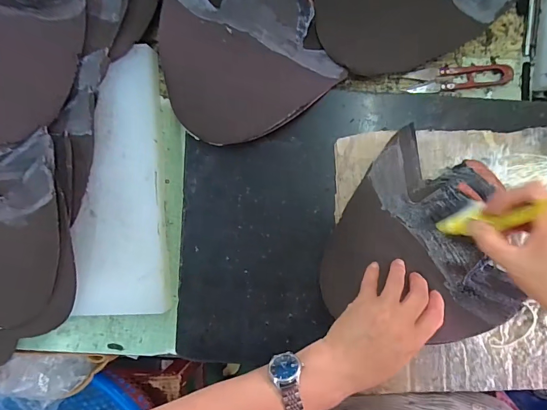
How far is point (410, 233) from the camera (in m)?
0.36
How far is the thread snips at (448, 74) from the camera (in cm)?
40.4
